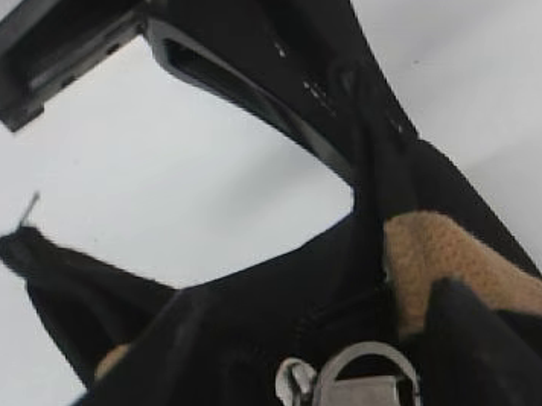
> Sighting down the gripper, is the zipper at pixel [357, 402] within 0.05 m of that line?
Yes.
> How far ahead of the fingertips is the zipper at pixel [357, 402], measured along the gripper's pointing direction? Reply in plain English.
About 0.013 m.
